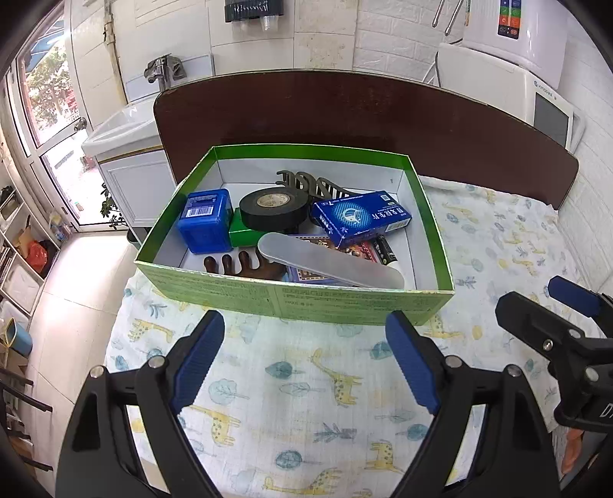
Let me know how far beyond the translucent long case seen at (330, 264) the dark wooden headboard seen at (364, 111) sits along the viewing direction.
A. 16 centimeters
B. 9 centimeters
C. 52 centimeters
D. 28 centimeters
B
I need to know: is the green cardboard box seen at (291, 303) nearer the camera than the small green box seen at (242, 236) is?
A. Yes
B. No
A
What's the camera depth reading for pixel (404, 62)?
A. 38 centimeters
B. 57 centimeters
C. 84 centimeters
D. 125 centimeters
B
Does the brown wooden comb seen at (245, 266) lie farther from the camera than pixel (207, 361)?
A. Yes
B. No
A
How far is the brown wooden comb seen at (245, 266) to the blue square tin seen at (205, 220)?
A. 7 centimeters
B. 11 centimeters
A
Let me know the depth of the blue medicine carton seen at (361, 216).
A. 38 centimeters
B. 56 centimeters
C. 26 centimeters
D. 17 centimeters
C
